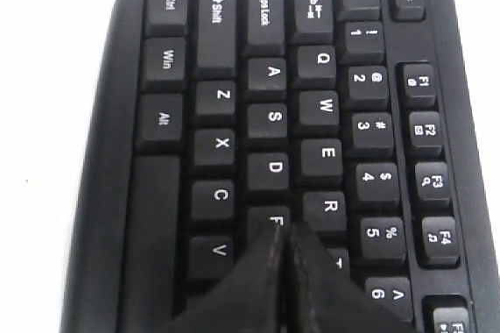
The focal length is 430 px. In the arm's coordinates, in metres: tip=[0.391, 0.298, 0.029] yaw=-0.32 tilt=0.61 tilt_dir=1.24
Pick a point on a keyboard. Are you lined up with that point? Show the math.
Keyboard: at (278, 98)
Going straight down, the gripper lands at: (282, 275)
Error right in the image ≈ -0.002 m
Error up in the image ≈ 0.064 m
Image right, in the arm's axes = (cos(yaw), sin(yaw)) = (cos(-0.32), sin(-0.32)) = (0.949, -0.315)
Image up, in the arm's axes = (-sin(yaw), cos(yaw)) = (0.315, 0.949)
Move = error right · image right + error up · image up = -0.002 · (0.949, -0.315) + 0.064 · (0.315, 0.949) = (0.018, 0.061) m
Target = tip + move = (0.391, 0.298) + (0.018, 0.061) = (0.409, 0.359) m
Distance to move = √(0.018² + 0.061²) = 0.064 m
Lined up (within 0.02 m)? 0.064 ≥ 0.02, so no
